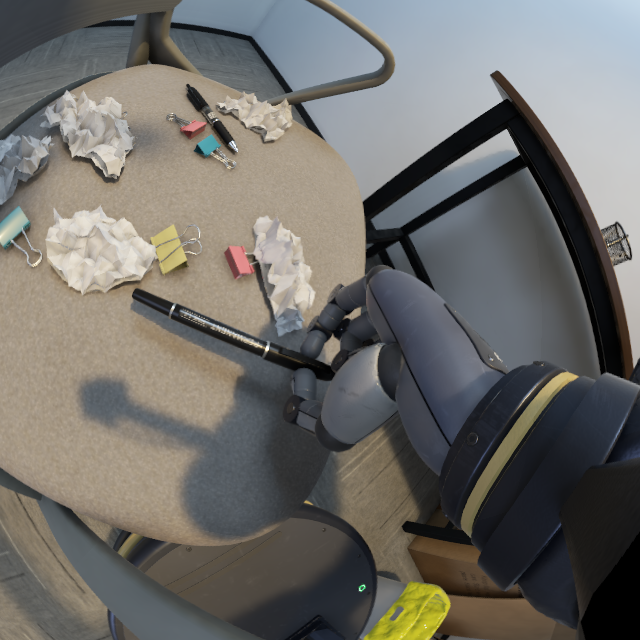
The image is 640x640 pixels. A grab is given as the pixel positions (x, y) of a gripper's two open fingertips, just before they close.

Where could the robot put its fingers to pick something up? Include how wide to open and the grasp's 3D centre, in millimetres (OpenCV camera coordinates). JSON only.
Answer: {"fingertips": [[197, 117], [218, 115]], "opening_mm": 29, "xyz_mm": [-127, -231, 245]}

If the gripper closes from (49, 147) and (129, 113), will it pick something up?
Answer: Yes

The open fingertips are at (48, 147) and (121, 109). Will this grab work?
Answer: Yes

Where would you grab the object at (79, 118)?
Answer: [[60, 150], [122, 113]]

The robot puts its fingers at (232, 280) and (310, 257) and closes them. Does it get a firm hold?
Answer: Yes

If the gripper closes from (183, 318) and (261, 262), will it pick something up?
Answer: No

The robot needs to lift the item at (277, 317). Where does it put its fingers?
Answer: [[237, 286], [307, 252]]

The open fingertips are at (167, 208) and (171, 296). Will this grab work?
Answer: No

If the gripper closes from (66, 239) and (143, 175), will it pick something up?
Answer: No

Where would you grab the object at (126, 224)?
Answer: [[103, 298], [111, 205]]

